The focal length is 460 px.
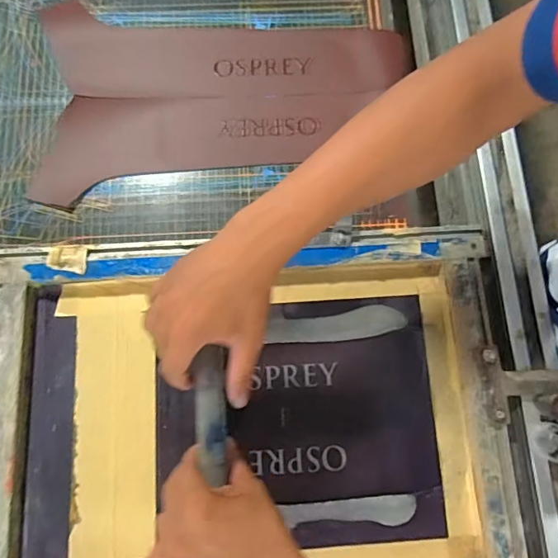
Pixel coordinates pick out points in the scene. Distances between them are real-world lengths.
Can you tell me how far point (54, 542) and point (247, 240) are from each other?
39.0 centimetres

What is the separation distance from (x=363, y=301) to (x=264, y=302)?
21.2 cm

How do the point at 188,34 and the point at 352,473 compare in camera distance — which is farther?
the point at 188,34

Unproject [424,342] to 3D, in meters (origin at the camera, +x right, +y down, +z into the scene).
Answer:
(0.166, 0.069, 0.535)

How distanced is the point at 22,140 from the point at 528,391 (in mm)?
649

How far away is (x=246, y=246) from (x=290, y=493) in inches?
11.64

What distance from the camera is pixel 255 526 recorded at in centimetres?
34.2

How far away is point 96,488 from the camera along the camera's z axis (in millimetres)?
494

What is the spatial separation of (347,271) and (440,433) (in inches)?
7.93

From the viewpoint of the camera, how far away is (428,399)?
1.724 ft

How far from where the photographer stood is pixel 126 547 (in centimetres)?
48.6

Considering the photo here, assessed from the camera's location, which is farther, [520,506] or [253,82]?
[253,82]

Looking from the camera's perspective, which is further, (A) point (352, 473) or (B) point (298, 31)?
(B) point (298, 31)

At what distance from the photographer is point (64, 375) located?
1.687ft

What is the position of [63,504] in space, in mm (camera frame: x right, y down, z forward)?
(-226, 232, 499)

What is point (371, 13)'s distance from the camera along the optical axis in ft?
1.976

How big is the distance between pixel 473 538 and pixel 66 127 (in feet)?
2.111

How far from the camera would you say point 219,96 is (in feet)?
1.879

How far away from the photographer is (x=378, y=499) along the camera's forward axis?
1.644 feet

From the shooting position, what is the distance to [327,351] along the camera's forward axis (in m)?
0.526

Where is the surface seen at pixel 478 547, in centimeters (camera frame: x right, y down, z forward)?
(20.2, 26.9, 49.3)
